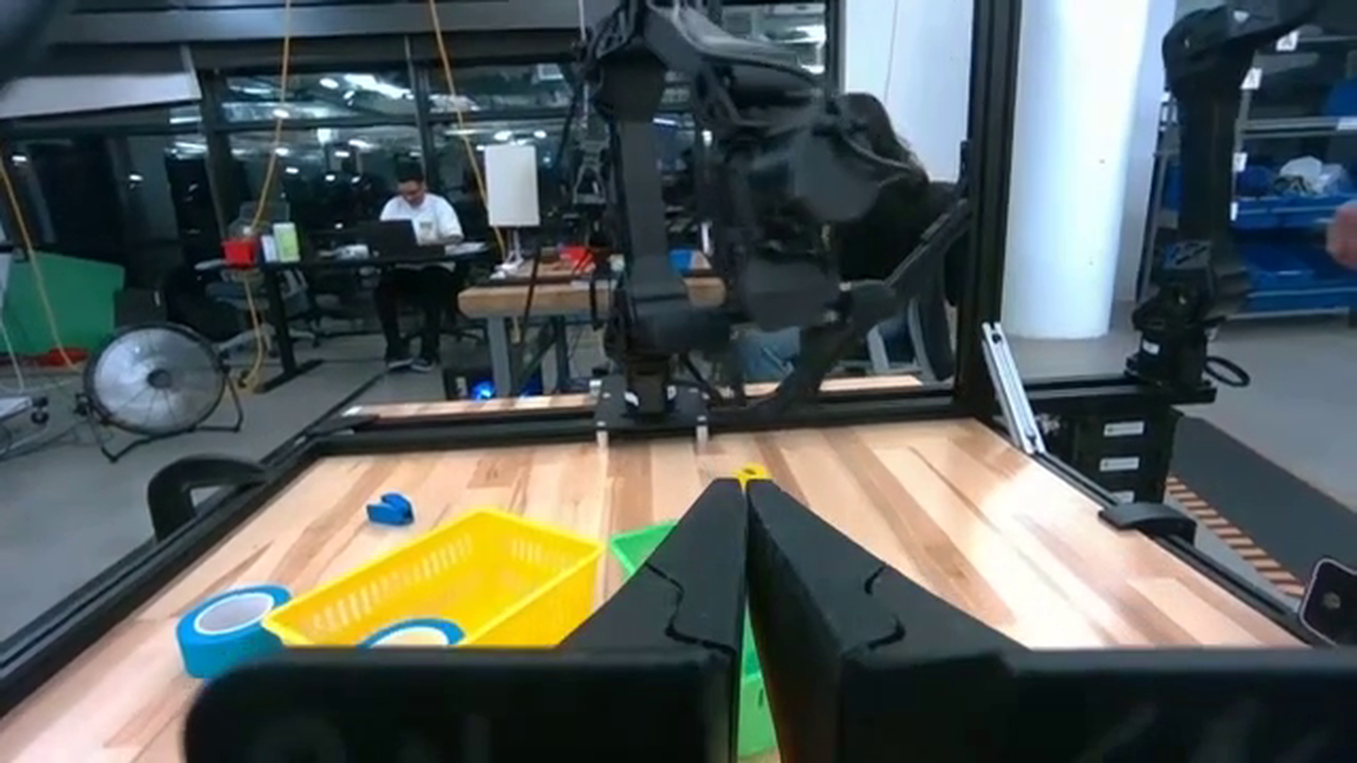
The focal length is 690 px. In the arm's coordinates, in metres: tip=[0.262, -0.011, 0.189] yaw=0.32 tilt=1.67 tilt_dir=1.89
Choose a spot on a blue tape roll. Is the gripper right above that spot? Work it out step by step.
Blue tape roll: at (223, 636)
Spot straight below the gripper: below the image
Error right in the image ≈ -0.285 m
Error up in the image ≈ 0.244 m
Image right, in the arm's axes = (cos(yaw), sin(yaw)) = (cos(0.32), sin(0.32)) = (0.949, 0.315)
Image up, in the arm's axes = (-sin(yaw), cos(yaw)) = (-0.315, 0.949)
Move = error right × image right + error up × image up = -0.285 × (0.949, 0.315) + 0.244 × (-0.315, 0.949) = (-0.347, 0.142) m
New position = tip + move = (0.262, -0.011) + (-0.347, 0.142) = (-0.085, 0.131) m
Length of the move = √((-0.347)² + 0.142²) = 0.375 m
Lined up (within 0.02 m)? 0.375 ≥ 0.02, so no
